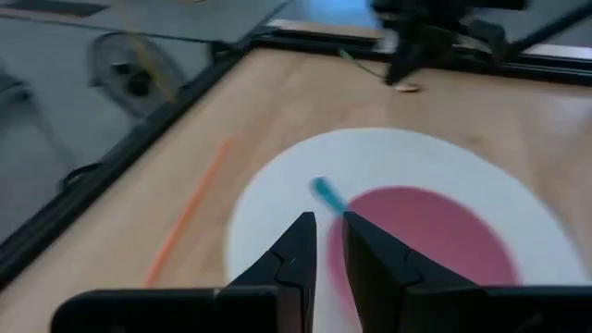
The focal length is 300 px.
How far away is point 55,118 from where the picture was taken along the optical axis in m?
2.153

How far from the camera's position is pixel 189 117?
0.514m

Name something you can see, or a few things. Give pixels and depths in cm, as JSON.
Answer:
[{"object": "bowl", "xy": [435, 230], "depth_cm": 28.7}, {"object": "blue handle", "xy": [326, 193], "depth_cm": 26.9}]

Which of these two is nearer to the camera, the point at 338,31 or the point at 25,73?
the point at 338,31

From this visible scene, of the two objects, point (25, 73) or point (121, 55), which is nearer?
point (121, 55)

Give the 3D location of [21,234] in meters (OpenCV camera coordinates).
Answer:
(-0.316, 0.074, 0.339)

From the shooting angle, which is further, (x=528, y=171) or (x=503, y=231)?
(x=528, y=171)

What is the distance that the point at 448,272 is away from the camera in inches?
2.52

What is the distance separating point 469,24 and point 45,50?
3977 mm

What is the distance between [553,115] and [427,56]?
28.3 cm

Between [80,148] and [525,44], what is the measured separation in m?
2.277

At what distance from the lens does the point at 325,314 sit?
0.276 meters

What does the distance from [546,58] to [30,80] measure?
3.464 meters

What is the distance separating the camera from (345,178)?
396 mm

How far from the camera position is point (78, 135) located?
6.568 feet

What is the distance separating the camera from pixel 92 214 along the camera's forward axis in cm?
37.2

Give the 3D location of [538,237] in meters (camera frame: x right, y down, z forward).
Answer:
(0.261, 0.073, 0.322)

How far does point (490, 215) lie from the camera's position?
1.130 ft
